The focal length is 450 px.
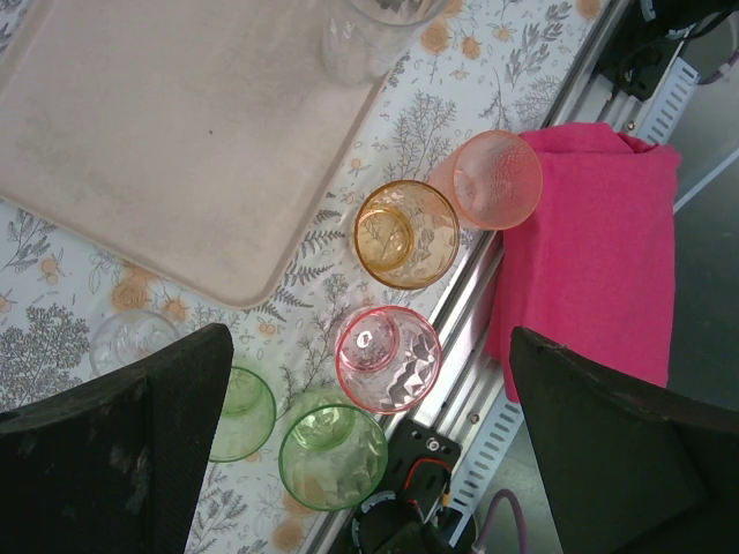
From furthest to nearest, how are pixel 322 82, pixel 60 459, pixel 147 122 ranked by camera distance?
pixel 322 82
pixel 147 122
pixel 60 459

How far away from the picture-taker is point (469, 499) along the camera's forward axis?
0.466 meters

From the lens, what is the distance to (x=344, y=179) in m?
0.422

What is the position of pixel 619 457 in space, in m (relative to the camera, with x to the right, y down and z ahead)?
(0.047, 0.033, 0.083)

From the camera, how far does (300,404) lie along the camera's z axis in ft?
1.280

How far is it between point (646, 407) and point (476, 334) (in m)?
0.386

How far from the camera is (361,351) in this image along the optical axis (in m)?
0.432

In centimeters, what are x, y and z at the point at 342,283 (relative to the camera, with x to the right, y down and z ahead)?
(-2.1, 0.5, 42.7)

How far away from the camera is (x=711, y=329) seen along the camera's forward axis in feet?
1.695

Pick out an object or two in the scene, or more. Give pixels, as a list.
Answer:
- orange glass (404, 234)
- pink glass (387, 359)
- peach glass (497, 179)

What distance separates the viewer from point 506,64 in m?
0.449

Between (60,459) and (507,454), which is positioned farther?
(507,454)

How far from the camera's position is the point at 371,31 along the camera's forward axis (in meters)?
0.299

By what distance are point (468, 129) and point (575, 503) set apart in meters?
0.399

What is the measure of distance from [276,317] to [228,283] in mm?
53

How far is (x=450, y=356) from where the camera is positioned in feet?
1.489

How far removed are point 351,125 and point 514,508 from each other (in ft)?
1.249

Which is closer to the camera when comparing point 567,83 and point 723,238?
point 567,83
